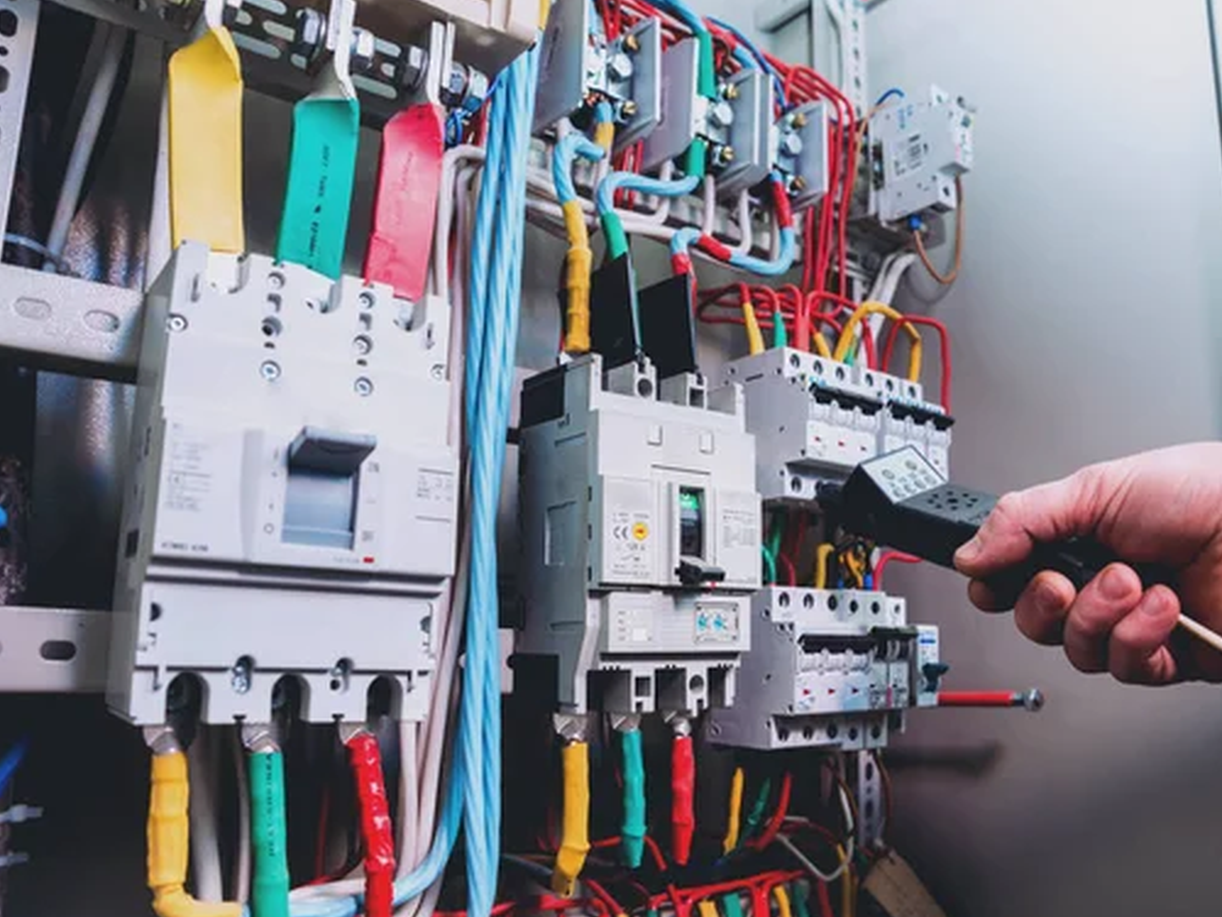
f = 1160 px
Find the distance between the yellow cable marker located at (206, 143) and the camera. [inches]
About 22.9in.
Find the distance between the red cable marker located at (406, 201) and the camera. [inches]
About 25.2in.
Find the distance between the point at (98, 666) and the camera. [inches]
About 22.3in.
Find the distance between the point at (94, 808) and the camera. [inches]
About 26.5in.
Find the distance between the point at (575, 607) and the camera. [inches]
About 26.0in.
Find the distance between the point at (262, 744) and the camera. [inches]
About 21.7in.
